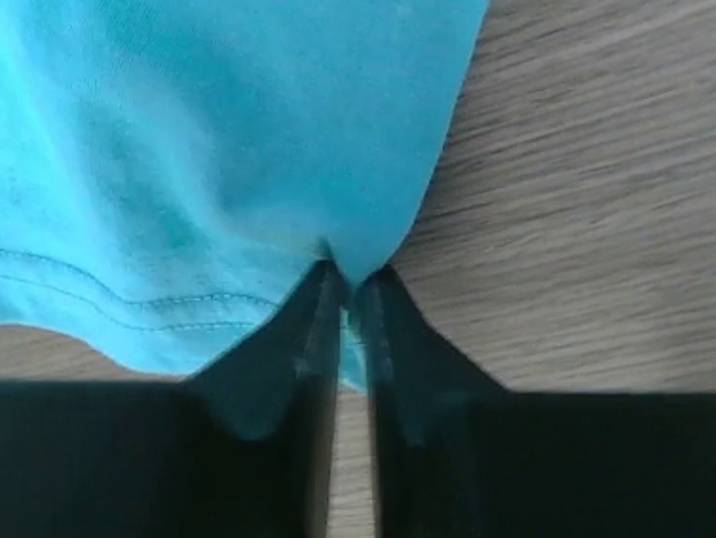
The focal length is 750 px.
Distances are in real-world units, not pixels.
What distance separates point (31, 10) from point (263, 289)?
0.068 meters

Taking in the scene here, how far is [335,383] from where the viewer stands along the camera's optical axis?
8.9 centimetres

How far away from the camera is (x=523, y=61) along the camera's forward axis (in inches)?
4.98

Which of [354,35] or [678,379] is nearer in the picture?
[354,35]

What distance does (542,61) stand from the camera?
0.126 metres

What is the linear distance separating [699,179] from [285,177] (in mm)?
75

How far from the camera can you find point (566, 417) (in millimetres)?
35

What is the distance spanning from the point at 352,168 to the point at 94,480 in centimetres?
10.8

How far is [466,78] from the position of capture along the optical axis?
13.0cm

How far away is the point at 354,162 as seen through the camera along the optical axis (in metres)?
0.137

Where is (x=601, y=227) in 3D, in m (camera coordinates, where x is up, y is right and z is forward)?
(0.008, 0.046, 0.139)

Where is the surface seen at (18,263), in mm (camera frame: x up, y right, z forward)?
(1, -75, 164)

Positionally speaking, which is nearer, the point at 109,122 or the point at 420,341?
the point at 420,341

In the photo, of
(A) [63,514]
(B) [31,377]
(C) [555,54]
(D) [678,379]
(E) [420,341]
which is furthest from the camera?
(B) [31,377]

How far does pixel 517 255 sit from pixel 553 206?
0.013 metres

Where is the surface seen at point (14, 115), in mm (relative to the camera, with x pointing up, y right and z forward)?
(31, -69, 146)

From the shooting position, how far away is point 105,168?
143 mm

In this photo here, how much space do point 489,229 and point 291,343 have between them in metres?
0.057

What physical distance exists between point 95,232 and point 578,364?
0.102 m

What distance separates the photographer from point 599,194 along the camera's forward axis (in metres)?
0.136

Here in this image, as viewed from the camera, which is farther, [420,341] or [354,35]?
[354,35]

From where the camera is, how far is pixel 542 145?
0.437 ft

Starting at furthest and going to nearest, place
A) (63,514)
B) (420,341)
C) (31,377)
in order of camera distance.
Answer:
(31,377)
(420,341)
(63,514)
